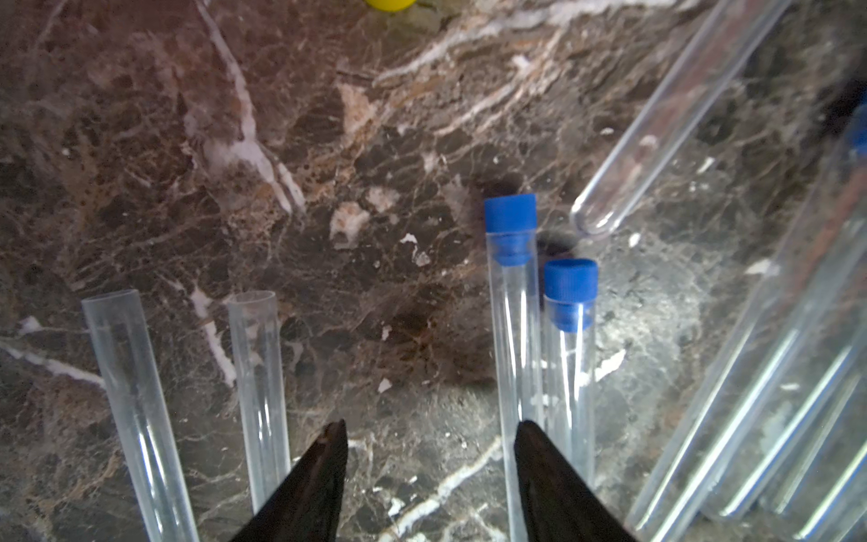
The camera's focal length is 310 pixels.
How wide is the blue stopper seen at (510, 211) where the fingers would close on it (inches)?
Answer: Close to 0.6 inches.
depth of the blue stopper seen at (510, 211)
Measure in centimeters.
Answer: Around 8.9 centimeters.
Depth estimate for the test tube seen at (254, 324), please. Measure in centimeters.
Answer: Depth: 11.7 centimeters.
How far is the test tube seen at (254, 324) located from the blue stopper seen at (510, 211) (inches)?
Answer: Somewhere around 4.0 inches.
